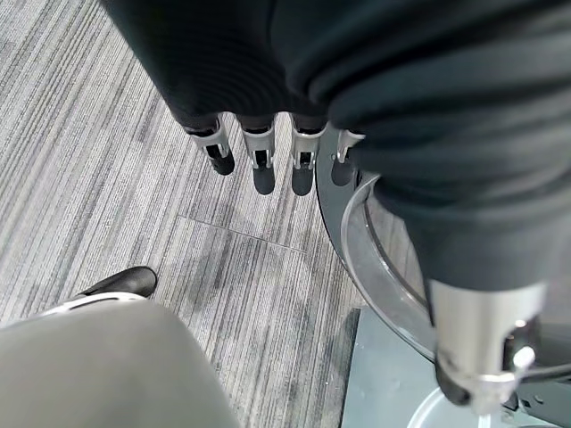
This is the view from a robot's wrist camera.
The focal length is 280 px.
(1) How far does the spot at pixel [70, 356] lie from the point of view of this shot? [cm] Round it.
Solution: 16
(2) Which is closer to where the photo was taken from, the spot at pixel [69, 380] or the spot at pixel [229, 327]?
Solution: spot at pixel [69, 380]
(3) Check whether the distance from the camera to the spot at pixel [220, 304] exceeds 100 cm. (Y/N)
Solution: N
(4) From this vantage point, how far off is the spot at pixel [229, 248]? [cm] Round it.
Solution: 57
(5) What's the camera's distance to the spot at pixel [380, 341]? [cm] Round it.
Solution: 54
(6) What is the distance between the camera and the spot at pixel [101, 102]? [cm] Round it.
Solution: 52
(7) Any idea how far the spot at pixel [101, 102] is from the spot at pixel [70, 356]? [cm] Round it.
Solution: 53
